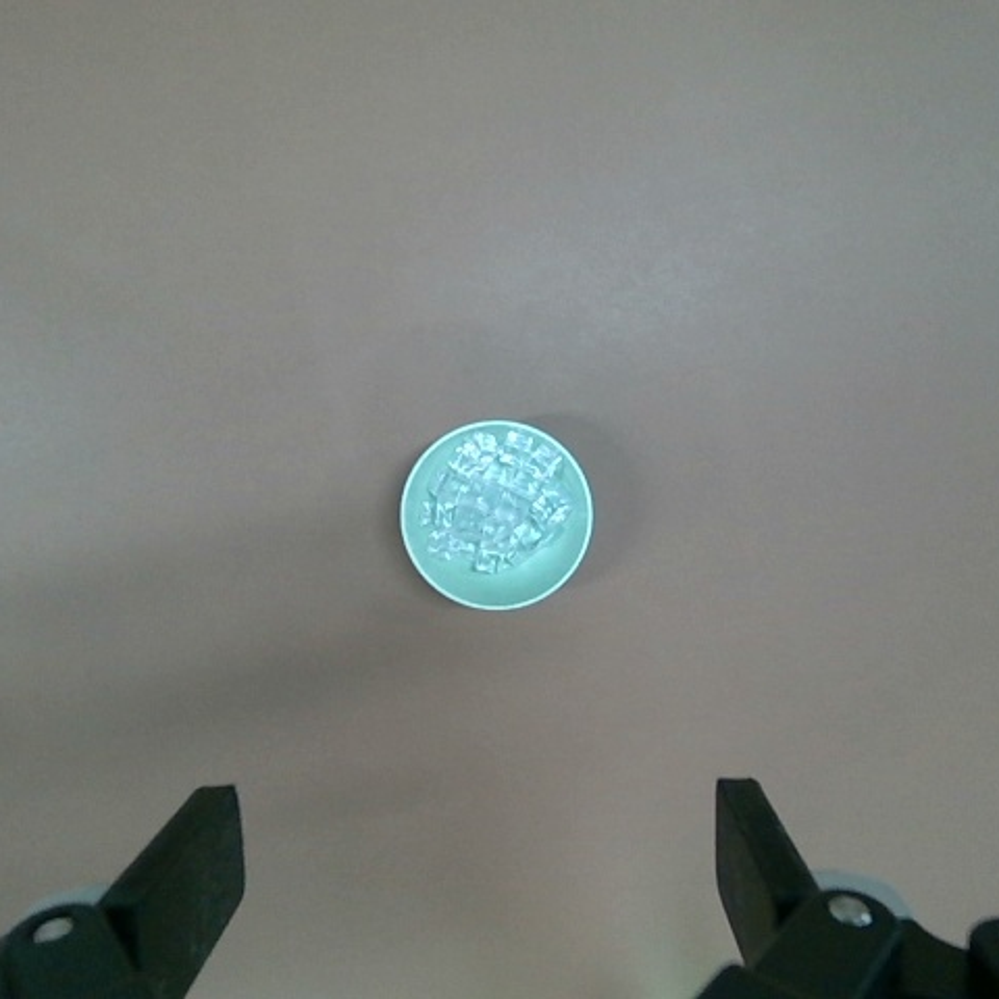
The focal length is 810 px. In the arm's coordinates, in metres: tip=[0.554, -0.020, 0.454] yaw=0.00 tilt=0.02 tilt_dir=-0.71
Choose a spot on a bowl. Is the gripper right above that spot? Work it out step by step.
Bowl: pixel (498, 519)
Spot straight below the gripper: (502, 508)
Offset right in the picture: about -0.003 m
Offset up in the picture: about -0.008 m
Picture right, in the arm's axes = (cos(yaw), sin(yaw)) = (cos(0.00), sin(0.00)) = (1.000, 0.000)
Picture up, in the arm's axes = (-sin(yaw), cos(yaw)) = (0.000, 1.000)
Move = offset right * picture right + offset up * picture up = -0.003 * (1.000, 0.000) + (-0.008) * (0.000, 1.000) = (-0.003, -0.008) m
New position = tip + move = (0.554, -0.020) + (-0.003, -0.008) = (0.551, -0.028) m
Length of the move = sqrt((-0.003)^2 + (-0.008)^2) = 0.009 m
Lined up (within 0.02 m)? 0.009 < 0.02, so yes
